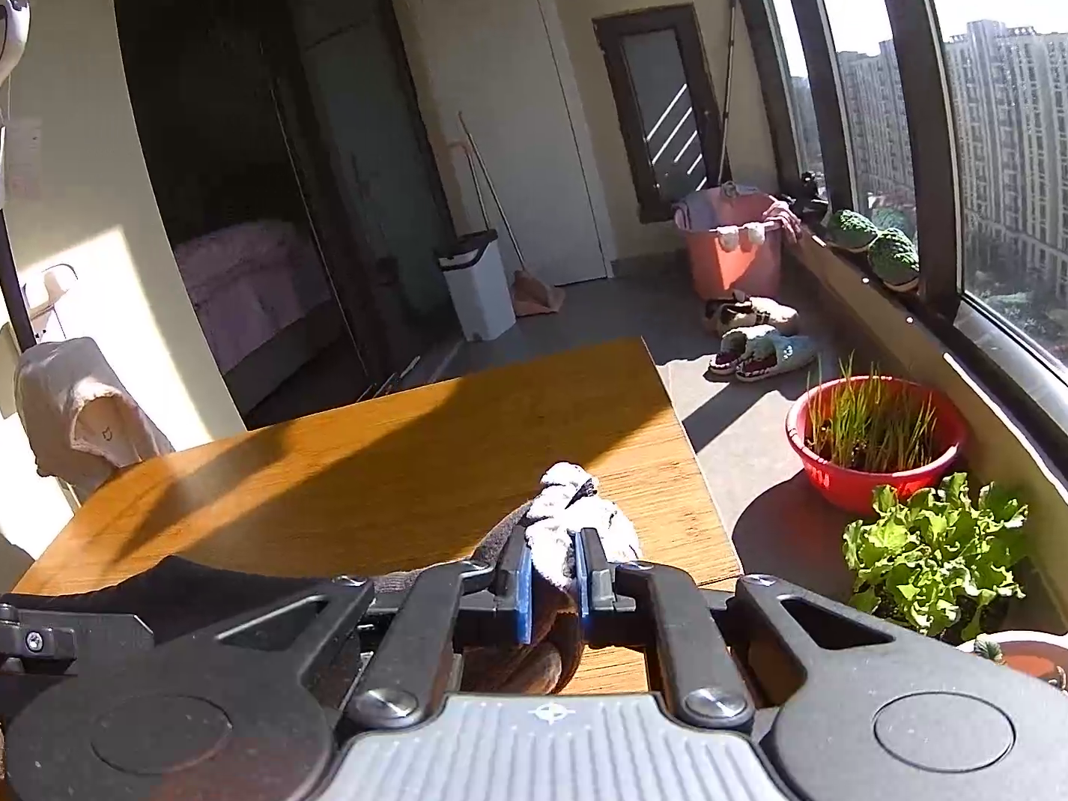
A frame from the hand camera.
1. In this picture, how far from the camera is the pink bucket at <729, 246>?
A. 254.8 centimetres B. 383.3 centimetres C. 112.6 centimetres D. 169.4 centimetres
D
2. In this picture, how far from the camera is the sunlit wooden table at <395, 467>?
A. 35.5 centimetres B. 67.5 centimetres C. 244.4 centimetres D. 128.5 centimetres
A
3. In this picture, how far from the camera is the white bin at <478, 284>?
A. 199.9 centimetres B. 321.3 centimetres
A
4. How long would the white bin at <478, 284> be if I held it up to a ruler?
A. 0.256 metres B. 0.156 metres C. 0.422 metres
C
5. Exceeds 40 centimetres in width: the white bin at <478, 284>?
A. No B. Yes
A
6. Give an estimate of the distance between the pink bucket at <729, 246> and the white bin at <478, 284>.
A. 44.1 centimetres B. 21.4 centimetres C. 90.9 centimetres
C
